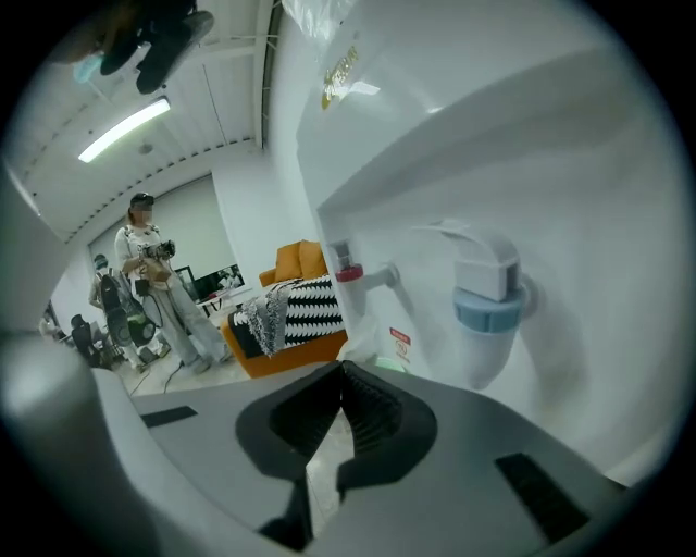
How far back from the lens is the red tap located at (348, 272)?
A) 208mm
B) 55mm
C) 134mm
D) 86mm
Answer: C
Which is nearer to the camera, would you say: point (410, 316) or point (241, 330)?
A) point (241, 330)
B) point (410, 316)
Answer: B
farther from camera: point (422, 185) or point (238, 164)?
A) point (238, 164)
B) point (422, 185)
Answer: A
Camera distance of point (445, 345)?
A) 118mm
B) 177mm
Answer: A
